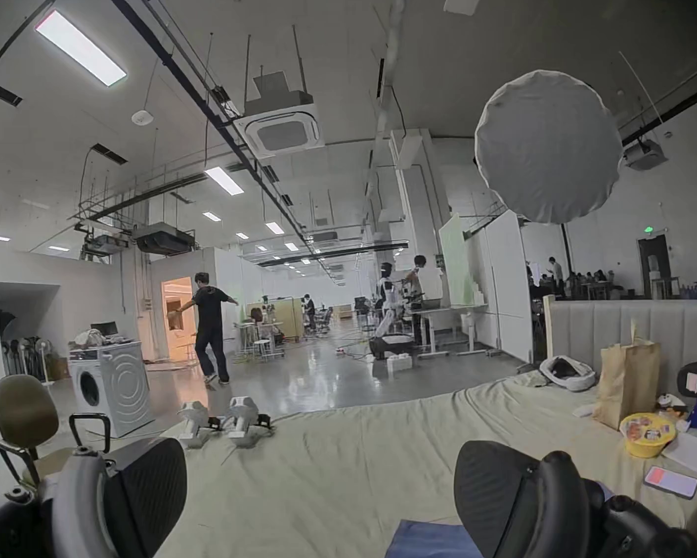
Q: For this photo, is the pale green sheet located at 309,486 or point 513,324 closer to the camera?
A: pale green sheet located at 309,486
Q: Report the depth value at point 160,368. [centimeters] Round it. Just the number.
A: 526
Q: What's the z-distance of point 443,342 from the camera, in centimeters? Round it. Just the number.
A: 497
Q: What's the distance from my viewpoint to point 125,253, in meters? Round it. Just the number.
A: 6.07
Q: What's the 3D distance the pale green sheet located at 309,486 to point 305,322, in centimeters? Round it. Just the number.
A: 677
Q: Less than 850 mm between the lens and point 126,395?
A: No
